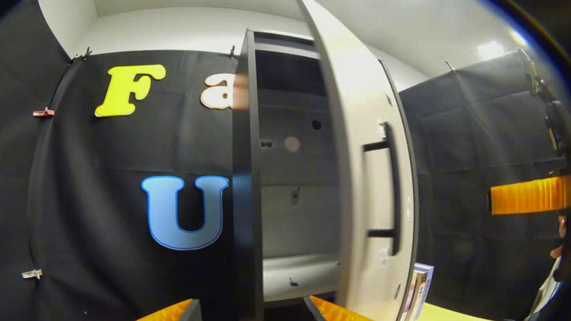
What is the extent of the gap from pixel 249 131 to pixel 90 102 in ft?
2.665

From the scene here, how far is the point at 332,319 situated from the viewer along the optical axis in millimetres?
100

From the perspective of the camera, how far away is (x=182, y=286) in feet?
2.027

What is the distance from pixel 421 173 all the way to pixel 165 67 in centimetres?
152.3

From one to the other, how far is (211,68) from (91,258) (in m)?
1.065

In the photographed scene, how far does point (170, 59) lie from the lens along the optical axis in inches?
34.51

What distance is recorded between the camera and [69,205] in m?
0.499

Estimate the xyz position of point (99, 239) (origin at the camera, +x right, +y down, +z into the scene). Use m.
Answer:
(-0.644, 0.288, 0.529)

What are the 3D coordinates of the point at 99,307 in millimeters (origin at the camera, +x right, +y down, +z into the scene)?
(-683, 603, 430)

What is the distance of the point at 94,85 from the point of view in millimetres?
664

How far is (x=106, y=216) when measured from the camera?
1.871 ft

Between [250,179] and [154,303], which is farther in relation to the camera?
[154,303]

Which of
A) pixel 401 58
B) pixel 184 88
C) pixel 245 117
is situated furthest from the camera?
pixel 401 58

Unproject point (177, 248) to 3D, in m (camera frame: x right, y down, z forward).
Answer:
(-0.375, 0.343, 0.654)

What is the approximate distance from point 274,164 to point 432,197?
103.1 centimetres

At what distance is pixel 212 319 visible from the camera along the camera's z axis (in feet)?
2.021

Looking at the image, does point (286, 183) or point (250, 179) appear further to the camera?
point (286, 183)

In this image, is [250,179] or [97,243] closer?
[250,179]

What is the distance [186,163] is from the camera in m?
0.759

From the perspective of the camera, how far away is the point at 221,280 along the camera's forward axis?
0.677 metres

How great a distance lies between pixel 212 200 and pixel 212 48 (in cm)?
95.1

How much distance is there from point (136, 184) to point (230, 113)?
1.649 feet

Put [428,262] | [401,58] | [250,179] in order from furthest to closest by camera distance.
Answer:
1. [401,58]
2. [428,262]
3. [250,179]
